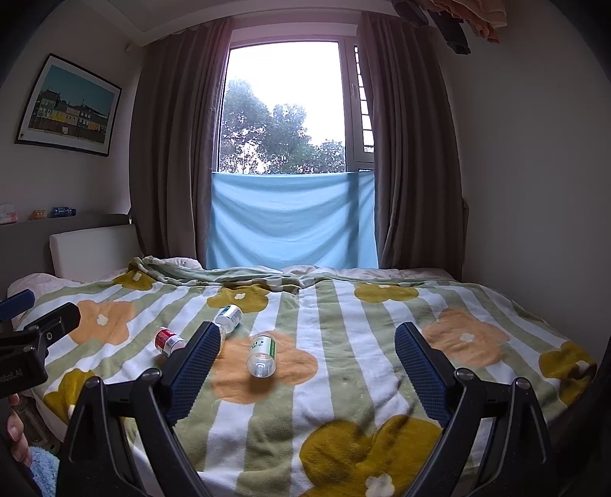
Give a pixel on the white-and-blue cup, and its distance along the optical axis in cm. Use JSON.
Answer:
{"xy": [229, 317], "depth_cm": 60.7}

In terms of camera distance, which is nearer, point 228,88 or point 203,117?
point 203,117

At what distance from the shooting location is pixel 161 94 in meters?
0.995

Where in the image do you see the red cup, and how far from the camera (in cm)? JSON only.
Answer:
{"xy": [169, 341], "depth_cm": 44.4}

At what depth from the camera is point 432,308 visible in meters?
0.652

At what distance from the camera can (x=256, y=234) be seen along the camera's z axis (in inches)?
53.91

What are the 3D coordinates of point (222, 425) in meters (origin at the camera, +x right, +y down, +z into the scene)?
(-0.134, 0.263, 0.287)

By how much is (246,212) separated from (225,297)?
0.671m

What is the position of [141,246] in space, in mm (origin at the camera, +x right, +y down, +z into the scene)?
(-991, -73, 1158)

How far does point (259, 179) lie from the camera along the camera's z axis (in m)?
1.323

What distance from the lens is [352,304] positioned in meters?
0.741

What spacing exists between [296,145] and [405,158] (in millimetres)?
660

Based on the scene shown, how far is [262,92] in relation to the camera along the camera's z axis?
1264 mm

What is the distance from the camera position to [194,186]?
3.793 ft

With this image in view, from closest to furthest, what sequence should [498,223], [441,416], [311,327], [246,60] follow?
[441,416]
[311,327]
[498,223]
[246,60]

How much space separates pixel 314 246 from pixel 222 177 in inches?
27.59

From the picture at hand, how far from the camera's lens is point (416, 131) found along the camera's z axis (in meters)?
1.085

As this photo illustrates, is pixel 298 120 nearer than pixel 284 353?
No

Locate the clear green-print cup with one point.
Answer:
[262, 354]

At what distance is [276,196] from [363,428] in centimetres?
125.8
